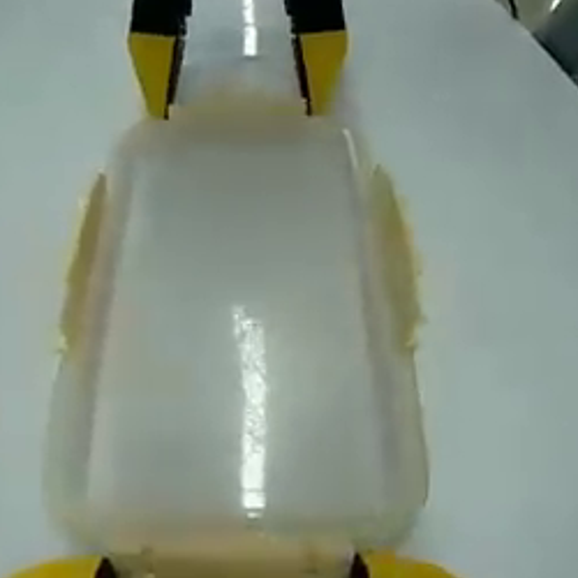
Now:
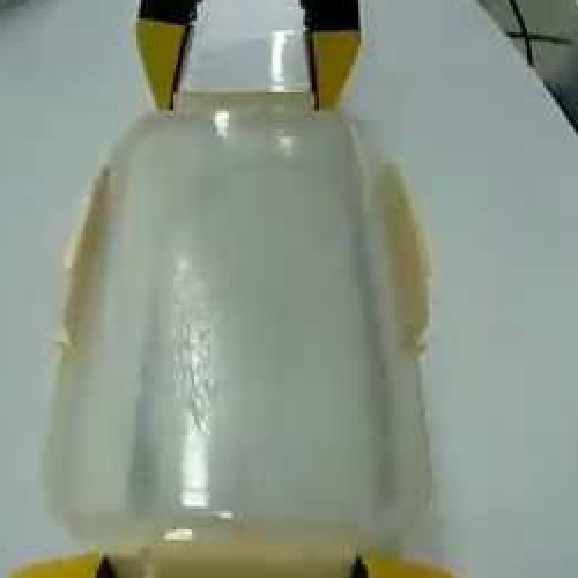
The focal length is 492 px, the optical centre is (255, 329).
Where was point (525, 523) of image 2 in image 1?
[576, 413]
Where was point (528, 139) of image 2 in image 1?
[522, 72]
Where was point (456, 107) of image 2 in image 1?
[450, 40]
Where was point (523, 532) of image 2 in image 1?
[575, 424]
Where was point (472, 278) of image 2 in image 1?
[482, 170]
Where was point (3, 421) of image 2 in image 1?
out of view
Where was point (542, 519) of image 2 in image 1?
out of view
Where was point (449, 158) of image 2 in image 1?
[447, 75]
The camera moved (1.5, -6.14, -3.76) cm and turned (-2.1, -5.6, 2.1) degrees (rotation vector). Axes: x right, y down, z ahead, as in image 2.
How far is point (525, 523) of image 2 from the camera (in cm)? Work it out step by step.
Match in image 1: (576, 413)
Lens distortion: too large to triangulate
Depth by eye ≈ 17.2 cm
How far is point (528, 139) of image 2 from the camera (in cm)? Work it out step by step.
Match in image 1: (522, 72)
Lens distortion: too large to triangulate
Depth by eye ≈ 27.3 cm
